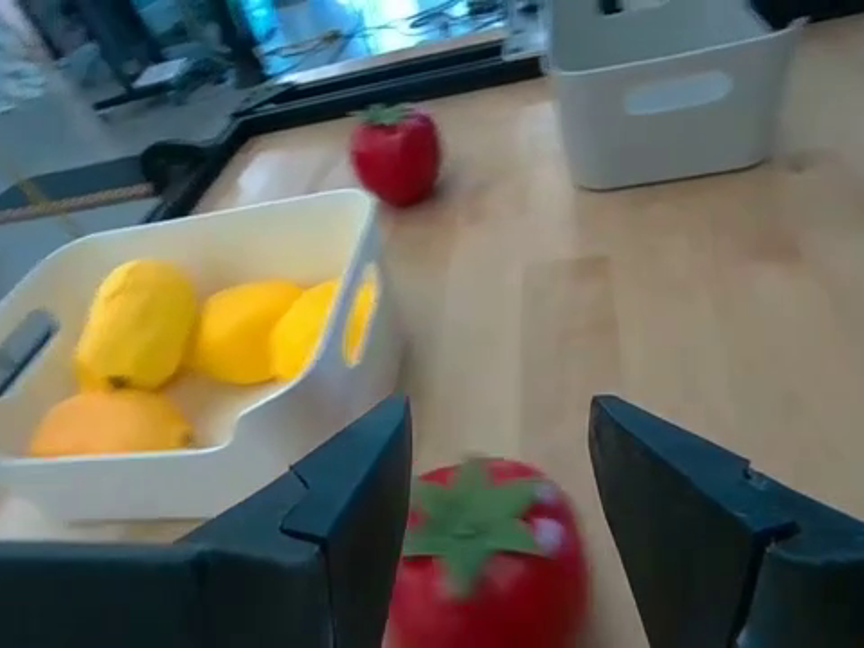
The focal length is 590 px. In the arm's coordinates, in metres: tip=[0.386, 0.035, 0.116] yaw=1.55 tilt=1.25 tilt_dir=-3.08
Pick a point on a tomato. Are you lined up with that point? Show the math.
Tomato: pixel (483, 553)
Going straight down, the gripper lands at: (551, 593)
Error right in the image ≈ -0.016 m
Error up in the image ≈ 0.009 m
Image right, in the arm's axes = (cos(yaw), sin(yaw)) = (cos(1.55), sin(1.55)) = (0.021, 1.000)
Image up, in the arm's axes = (-sin(yaw), cos(yaw)) = (-1.000, 0.021)
Move = error right × image right + error up × image up = -0.016 × (0.021, 1.000) + 0.009 × (-1.000, 0.021) = (-0.009, -0.016) m
Target = tip + move = (0.386, 0.035) + (-0.009, -0.016) = (0.377, 0.019) m
Length of the move = √((-0.009)² + (-0.016)²) = 0.018 m
Lined up (within 0.02 m)? 0.018 < 0.02, so yes
